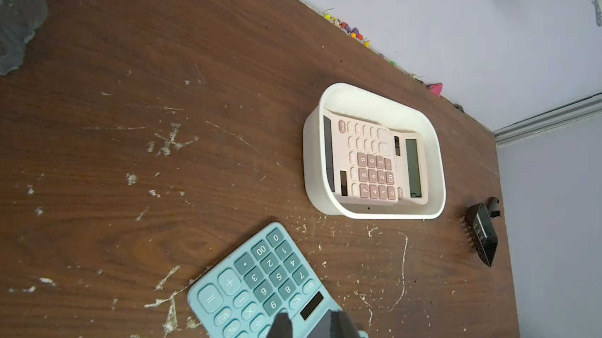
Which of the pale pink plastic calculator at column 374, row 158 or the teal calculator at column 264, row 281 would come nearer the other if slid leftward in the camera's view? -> the pale pink plastic calculator
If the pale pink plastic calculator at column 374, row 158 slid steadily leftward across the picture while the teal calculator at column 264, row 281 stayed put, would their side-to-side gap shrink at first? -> yes
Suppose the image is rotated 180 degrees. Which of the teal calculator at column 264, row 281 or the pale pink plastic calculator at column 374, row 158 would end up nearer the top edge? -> the teal calculator
